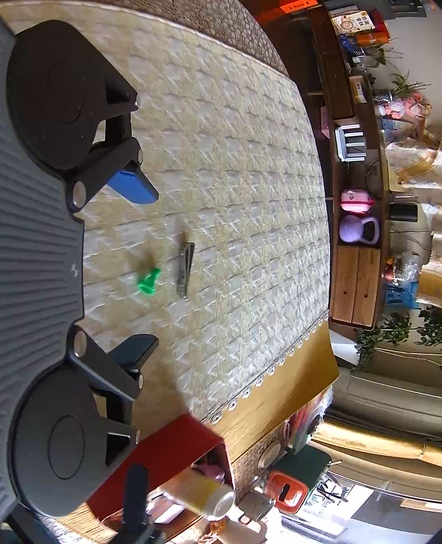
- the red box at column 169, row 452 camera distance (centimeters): 22.4
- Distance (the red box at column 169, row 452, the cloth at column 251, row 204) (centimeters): 32.0
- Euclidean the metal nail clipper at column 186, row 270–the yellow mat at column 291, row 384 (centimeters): 40.8
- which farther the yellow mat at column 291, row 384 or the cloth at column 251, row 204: yellow mat
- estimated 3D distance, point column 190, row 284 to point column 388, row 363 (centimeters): 182.3
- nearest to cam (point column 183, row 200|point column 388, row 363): point column 183, row 200
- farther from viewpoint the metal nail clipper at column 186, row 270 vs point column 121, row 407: metal nail clipper at column 186, row 270
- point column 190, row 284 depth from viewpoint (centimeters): 27.0
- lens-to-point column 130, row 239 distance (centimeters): 21.5
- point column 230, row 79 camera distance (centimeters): 27.2
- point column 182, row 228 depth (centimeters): 25.4
